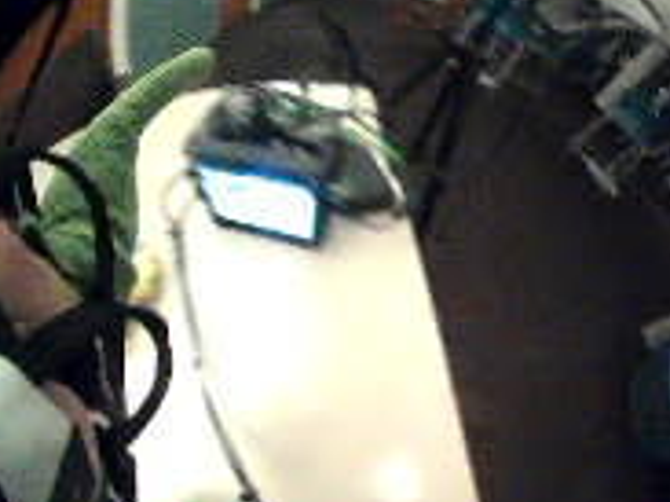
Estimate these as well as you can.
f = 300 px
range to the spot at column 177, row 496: 0.167 meters
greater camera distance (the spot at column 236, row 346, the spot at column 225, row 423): The spot at column 236, row 346
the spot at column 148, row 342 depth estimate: 0.231 meters
